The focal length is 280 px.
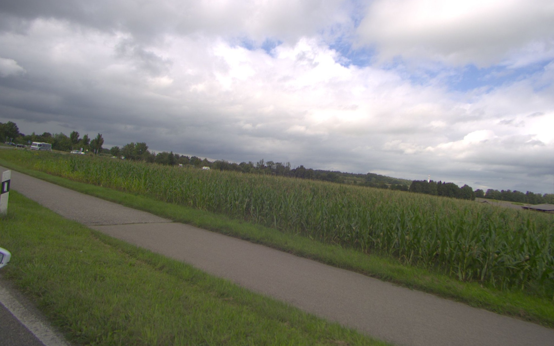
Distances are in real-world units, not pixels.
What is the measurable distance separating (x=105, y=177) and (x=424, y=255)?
1630 centimetres

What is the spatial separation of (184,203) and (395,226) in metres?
9.56

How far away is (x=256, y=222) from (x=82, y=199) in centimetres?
754

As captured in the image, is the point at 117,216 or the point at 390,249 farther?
the point at 117,216

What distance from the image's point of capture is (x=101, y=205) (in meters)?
11.2

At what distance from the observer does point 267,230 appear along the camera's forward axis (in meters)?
9.13

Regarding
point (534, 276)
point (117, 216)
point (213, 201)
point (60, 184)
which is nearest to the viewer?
point (534, 276)

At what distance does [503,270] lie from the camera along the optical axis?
787 centimetres

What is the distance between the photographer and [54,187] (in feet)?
47.3

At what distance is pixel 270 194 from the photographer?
1263 cm

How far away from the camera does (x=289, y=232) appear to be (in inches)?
353

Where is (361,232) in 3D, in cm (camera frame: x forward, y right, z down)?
(840, 244, 148)

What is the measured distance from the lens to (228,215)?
446 inches

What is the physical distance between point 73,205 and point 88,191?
4.12 m

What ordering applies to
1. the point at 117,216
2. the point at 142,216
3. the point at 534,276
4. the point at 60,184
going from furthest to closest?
the point at 60,184 > the point at 142,216 > the point at 117,216 > the point at 534,276

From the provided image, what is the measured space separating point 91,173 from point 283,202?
1291cm

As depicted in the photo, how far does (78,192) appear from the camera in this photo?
13945mm

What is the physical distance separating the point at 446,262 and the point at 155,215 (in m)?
9.84

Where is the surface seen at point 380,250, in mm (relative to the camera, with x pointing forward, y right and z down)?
(9535, 3414, 2234)

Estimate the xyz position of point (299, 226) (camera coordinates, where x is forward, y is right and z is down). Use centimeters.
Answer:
(955, 70, 147)

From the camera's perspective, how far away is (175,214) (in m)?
10.4

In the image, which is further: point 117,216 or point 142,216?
point 142,216

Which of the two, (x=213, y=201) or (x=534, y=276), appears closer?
(x=534, y=276)
